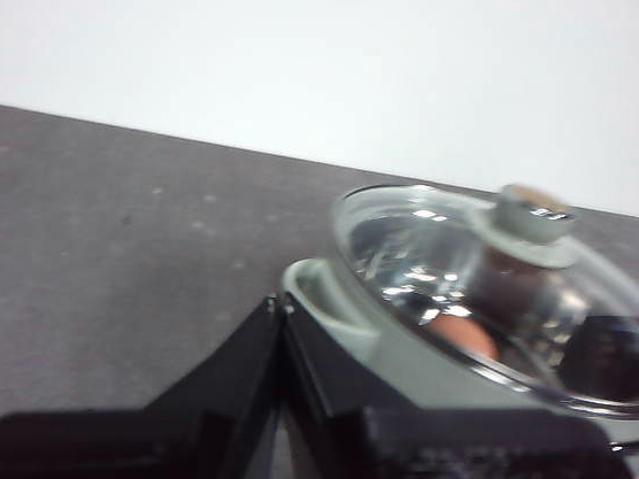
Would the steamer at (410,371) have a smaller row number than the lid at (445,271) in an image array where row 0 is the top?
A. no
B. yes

A

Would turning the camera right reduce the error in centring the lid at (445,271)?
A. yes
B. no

A

